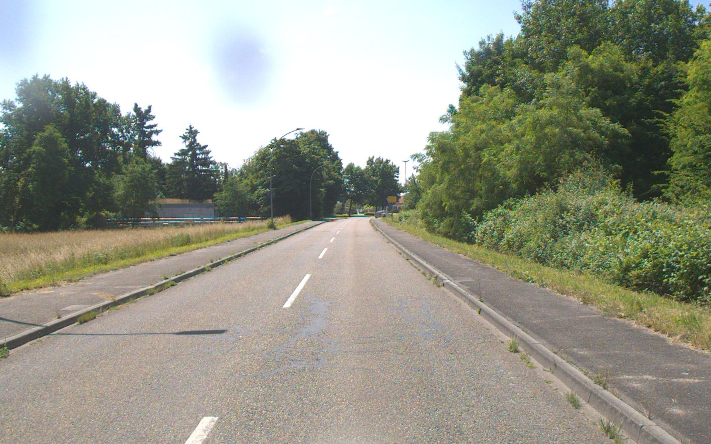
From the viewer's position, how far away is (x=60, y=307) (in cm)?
1134

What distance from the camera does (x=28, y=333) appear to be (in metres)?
9.03

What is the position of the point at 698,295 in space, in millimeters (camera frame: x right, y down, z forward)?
(6279, 1282, 12764)

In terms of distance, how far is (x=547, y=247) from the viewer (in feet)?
72.4

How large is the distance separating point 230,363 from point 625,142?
34.9 metres

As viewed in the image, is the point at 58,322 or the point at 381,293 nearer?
the point at 58,322

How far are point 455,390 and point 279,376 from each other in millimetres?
1662

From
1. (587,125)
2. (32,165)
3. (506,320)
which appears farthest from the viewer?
(32,165)

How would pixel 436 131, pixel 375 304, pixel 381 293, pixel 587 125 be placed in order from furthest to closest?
pixel 436 131 > pixel 587 125 > pixel 381 293 > pixel 375 304

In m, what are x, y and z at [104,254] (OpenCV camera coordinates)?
(-8.84, 1.08, 25.00)

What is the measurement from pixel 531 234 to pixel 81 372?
19276 mm

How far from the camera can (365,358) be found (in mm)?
7356

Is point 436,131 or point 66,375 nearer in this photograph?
point 66,375

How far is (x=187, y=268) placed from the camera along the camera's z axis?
1897cm

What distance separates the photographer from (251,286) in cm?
1477

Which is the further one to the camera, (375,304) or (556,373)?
(375,304)

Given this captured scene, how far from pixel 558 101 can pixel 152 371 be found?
1096 inches

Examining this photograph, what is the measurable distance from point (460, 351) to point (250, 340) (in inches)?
97.3

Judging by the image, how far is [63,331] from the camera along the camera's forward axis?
981 cm

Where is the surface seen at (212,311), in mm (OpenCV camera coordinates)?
(-2218, 1329, 11023)

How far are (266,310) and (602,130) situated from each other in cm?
2689

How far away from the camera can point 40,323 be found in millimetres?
9882

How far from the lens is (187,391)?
613 cm
